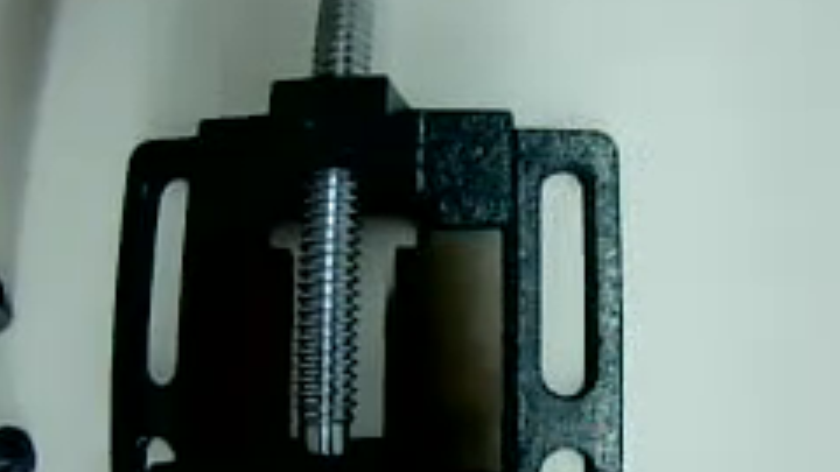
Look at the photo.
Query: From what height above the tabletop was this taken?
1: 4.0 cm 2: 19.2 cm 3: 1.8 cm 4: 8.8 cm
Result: 2
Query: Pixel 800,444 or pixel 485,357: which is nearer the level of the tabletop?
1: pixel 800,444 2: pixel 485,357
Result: 1
